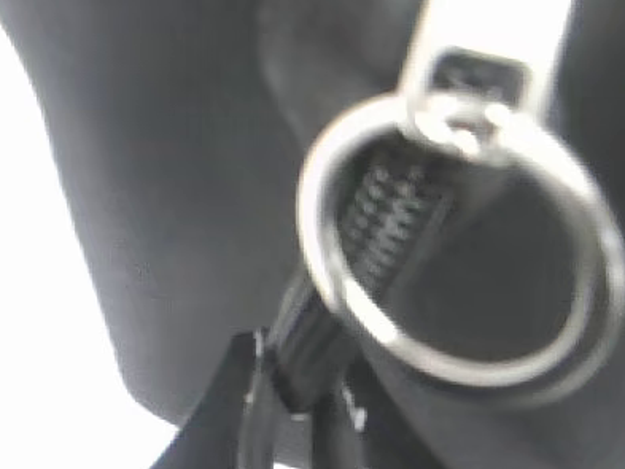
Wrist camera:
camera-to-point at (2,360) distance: 215 millimeters
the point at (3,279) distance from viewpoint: 225 millimeters
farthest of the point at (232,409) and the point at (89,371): the point at (89,371)
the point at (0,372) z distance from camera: 214 millimeters
